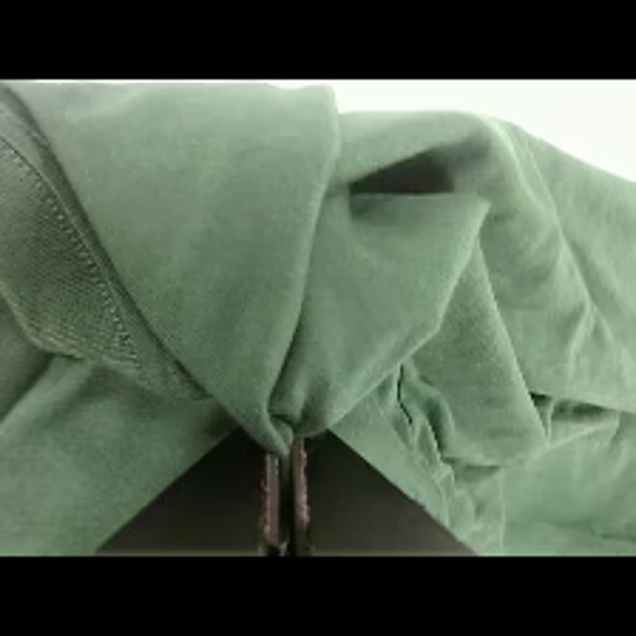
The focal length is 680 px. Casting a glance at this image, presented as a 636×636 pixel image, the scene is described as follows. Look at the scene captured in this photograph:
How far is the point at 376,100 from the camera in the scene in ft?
0.75

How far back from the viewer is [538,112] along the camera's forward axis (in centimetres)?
27.5

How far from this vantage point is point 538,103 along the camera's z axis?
274mm

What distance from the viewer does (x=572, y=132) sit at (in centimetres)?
29.0

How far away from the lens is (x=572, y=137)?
0.29 m

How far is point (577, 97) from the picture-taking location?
0.939 ft

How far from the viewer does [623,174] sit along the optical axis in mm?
318

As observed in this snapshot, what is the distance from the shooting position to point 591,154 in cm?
30.2

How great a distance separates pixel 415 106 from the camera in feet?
0.78
